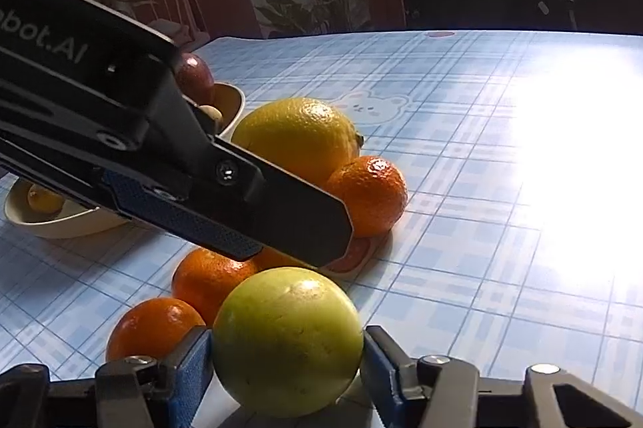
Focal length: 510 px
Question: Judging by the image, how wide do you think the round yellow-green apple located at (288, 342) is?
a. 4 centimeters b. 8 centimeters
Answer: a.

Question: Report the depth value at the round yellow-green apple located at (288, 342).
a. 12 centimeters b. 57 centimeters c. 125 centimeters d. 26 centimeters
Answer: a.

